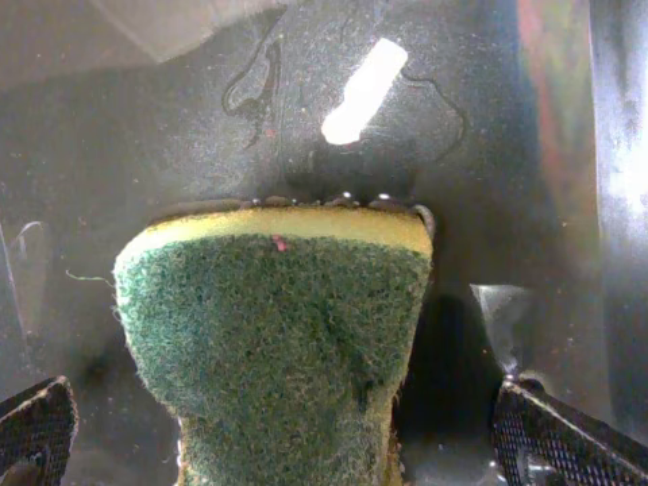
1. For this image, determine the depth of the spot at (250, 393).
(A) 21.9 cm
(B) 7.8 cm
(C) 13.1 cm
B
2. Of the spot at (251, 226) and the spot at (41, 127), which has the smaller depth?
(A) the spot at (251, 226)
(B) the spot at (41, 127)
A
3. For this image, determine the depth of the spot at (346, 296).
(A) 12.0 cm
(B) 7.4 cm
B
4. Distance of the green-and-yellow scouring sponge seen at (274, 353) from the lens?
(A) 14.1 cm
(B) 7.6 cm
B
